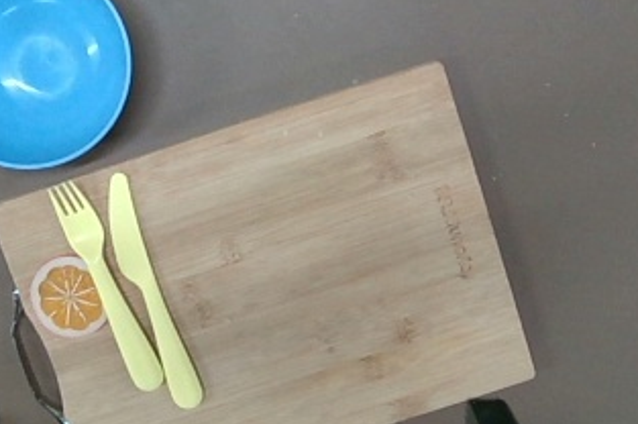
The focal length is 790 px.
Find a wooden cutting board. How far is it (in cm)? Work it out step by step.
Pixel: (298, 274)
Edge pixels: (52, 357), (487, 219)
Span in pixels = √((487 - 52)² + (357 - 219)²) = 456 px
Actual span ≈ 31.8 cm
Distance from the camera = focal length × actual span / span in pixels = 790 × 31.8 / 456 = 55.1 cm
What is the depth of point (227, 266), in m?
0.547
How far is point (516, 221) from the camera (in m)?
0.561
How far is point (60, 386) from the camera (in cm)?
55.4
